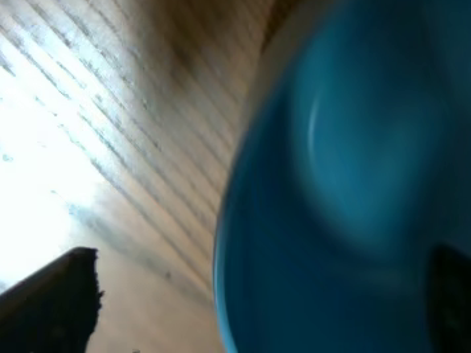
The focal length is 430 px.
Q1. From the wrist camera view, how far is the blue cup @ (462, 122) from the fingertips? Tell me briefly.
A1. The separation between the fingertips and the blue cup @ (462, 122) measures 9.6cm.

